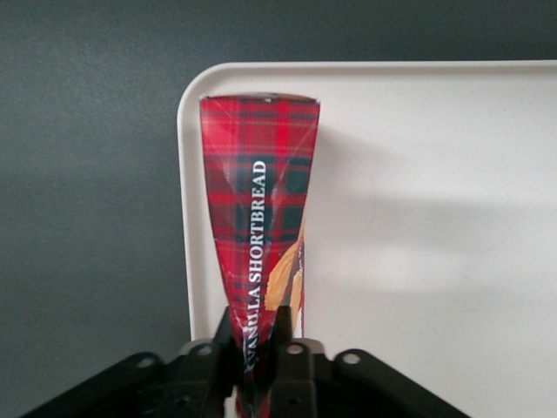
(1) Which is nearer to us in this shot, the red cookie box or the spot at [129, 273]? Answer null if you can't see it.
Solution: the red cookie box
